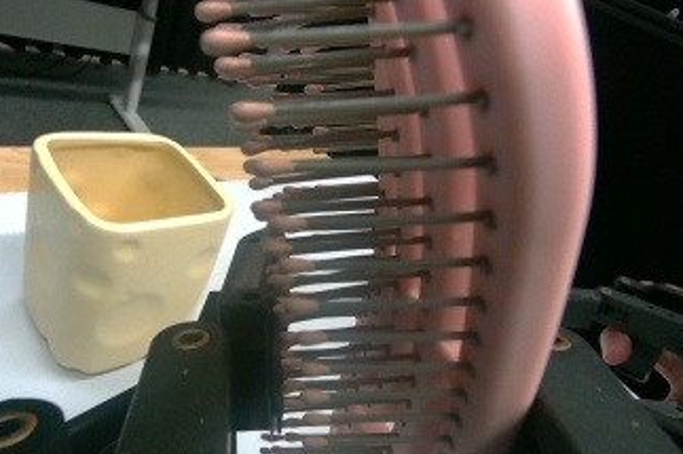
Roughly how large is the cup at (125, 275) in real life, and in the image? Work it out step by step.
Actual span ≈ 13.1 cm
Endpoints: (121, 363), (133, 133)
Span in the image = √((133 − 121)² + (363 − 133)²) = 230 px
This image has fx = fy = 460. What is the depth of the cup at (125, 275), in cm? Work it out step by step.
Depth = focal length × actual span / span in the image = 460 × 13.1 / 230 = 26.2 cm
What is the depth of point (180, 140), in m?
1.792
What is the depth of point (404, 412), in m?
0.072
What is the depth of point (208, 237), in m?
0.235
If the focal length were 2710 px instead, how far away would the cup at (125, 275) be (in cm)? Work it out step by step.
Depth = focal length × actual span / span in the image = 2710 × 13.1 / 230 = 154.4 cm
